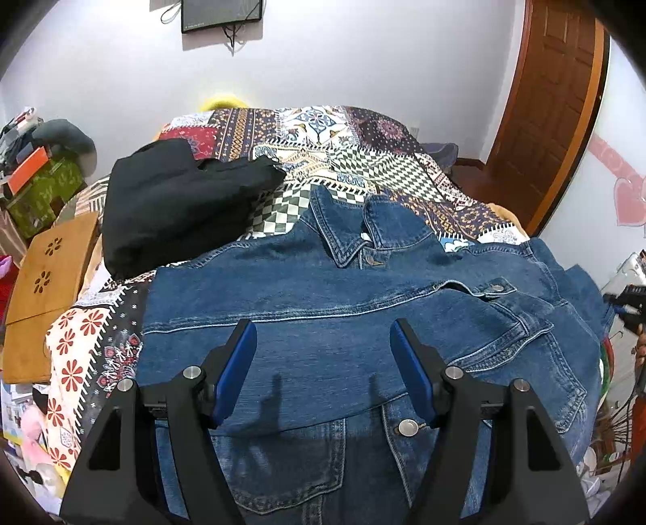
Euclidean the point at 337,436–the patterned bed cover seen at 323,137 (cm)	59.2
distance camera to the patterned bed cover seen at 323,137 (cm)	55.7
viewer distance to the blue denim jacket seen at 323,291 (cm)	25.9
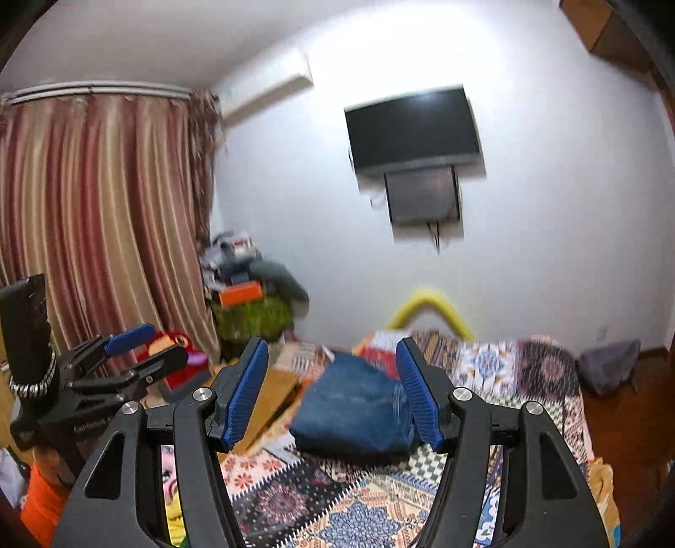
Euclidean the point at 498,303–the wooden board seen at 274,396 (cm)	126.8
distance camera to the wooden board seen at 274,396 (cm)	83.8
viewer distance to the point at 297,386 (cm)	97.5
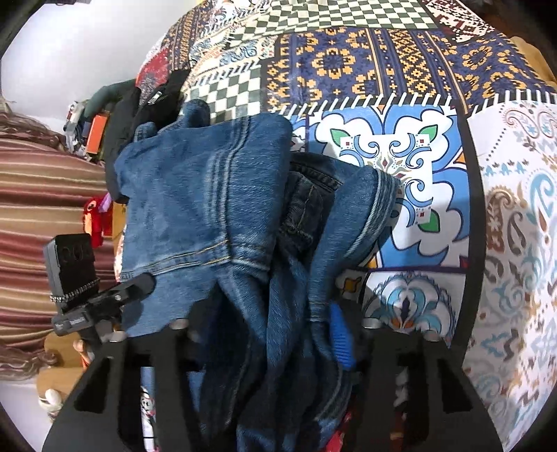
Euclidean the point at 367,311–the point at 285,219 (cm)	8.0
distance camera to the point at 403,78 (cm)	10.6
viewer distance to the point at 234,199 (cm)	10.2
